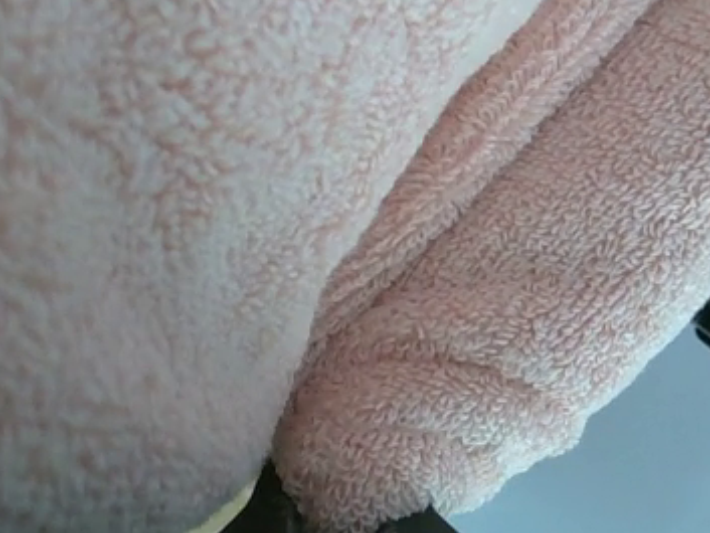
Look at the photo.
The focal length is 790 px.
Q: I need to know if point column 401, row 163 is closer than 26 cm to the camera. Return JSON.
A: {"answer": true}
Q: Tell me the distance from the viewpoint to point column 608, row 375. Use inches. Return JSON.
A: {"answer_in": 5.5}
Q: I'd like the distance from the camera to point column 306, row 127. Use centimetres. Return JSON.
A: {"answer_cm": 11.7}
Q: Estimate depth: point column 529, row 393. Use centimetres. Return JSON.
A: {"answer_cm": 13.4}
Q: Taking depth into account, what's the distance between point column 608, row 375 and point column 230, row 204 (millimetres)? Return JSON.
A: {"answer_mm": 75}
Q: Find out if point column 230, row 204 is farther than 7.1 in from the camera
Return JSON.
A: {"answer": false}
